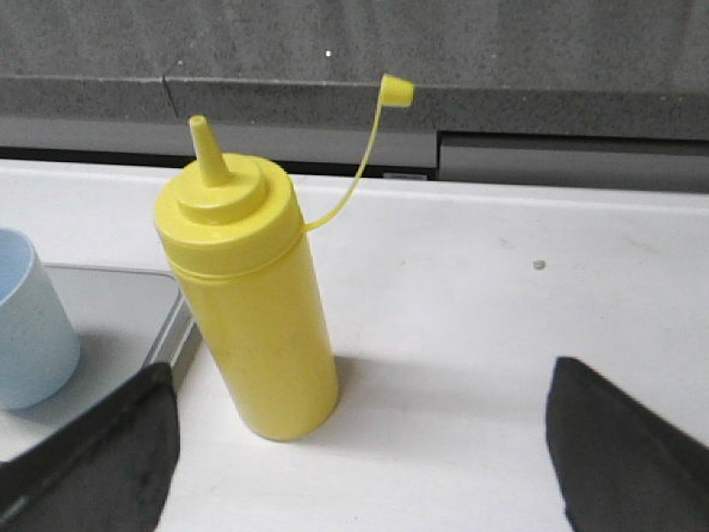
Give the depth of the cup at 19,317 relative to the camera. Give it in metres.
Answer:
0.291 m
am i right that the spot at pixel 649,342 is further from camera than the seasoning bottle at 252,311
Answer:
yes
Straight-line distance, the spot at pixel 217,165 to the cup at 19,317 in metres?
Answer:
0.139 m
Quick check: how far is the spot at pixel 621,385 from the spot at pixel 503,433 in metres?
Answer:
0.079 m
depth of the spot at pixel 217,165
Give it in metres.
Answer:
0.233 m
What's the range from the camera to the spot at pixel 257,206 in metres?
Answer:
0.239 m
Check which of the spot at pixel 503,433 and the spot at pixel 300,31 is farther from the camera.
Answer:
the spot at pixel 300,31
